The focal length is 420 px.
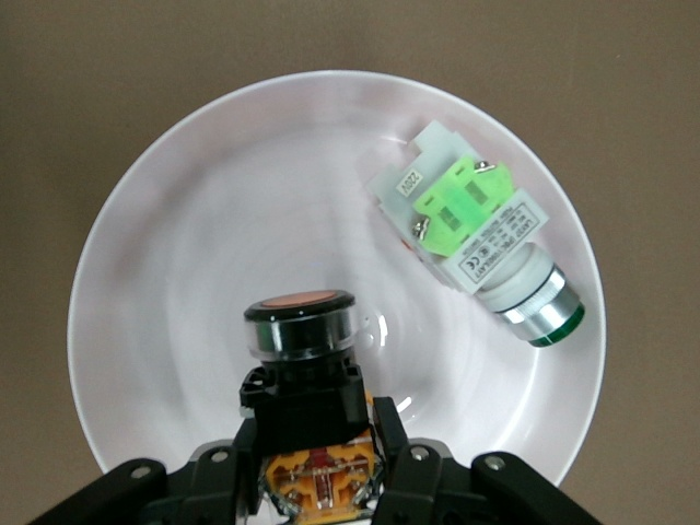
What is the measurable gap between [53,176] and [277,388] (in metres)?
0.114

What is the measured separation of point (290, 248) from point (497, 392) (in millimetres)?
96

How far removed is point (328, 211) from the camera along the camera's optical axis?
0.157 m

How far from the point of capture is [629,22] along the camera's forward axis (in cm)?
16.1

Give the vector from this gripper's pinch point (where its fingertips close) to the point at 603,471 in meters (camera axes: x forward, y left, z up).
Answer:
(0.007, -0.113, -0.025)

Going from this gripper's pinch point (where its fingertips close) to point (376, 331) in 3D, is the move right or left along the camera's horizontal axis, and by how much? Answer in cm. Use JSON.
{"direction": "right", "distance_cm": 2.0}

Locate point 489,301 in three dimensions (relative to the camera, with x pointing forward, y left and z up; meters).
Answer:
(0.142, -0.046, -0.012)

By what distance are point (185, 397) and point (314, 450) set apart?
0.064 meters

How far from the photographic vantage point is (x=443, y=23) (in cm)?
15.7

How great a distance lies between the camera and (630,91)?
0.163 m

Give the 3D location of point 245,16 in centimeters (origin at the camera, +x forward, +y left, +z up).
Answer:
(15.3, 3.9, 9.0)

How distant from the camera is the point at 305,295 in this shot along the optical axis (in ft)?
0.464

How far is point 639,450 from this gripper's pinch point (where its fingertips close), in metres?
0.129

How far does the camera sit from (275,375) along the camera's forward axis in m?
0.126

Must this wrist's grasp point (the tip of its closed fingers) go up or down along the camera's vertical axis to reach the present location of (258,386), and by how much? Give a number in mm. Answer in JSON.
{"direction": "up", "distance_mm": 23}

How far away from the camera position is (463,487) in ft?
0.350

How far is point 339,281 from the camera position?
0.159 meters

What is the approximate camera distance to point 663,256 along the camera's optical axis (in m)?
0.167

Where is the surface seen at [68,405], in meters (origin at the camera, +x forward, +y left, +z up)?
(0.158, 0.107, -0.053)

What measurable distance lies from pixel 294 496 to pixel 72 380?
8.4 centimetres

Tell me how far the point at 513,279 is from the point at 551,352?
42 mm

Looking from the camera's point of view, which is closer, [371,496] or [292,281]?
[371,496]

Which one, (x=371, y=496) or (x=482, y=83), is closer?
(x=371, y=496)

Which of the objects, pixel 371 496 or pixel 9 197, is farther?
pixel 9 197

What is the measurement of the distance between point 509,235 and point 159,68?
0.136 metres
